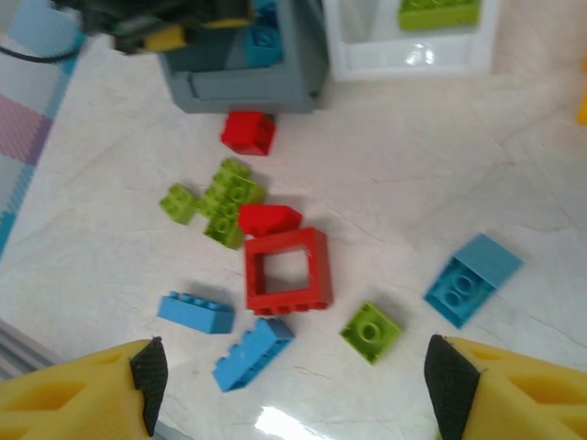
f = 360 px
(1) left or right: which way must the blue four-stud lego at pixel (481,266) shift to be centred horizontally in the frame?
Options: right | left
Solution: left
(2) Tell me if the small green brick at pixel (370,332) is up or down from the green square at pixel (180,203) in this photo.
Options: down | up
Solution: down
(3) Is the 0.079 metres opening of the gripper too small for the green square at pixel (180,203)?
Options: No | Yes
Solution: No
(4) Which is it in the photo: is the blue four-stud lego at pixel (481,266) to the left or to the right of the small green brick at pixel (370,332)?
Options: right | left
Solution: right
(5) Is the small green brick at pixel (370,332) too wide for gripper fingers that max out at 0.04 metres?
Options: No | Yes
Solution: No
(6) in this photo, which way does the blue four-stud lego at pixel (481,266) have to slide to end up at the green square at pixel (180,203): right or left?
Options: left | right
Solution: left
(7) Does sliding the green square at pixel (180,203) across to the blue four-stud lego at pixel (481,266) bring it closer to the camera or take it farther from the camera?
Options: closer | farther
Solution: closer
